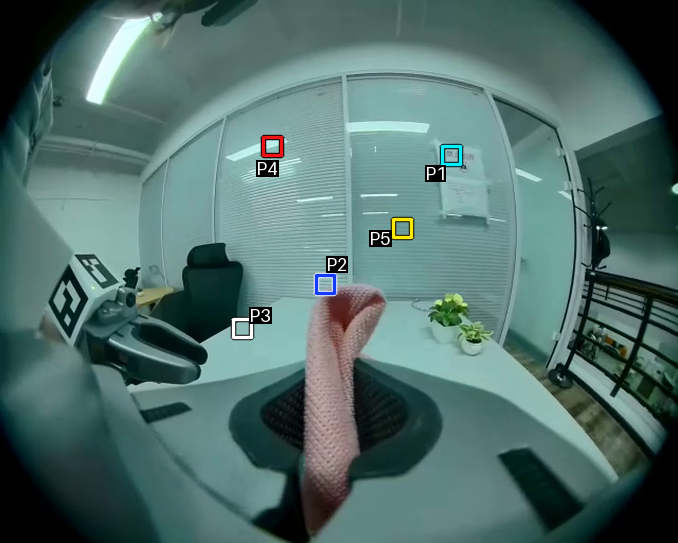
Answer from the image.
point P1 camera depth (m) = 0.674
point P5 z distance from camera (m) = 0.821
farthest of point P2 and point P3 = point P2
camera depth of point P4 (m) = 0.854
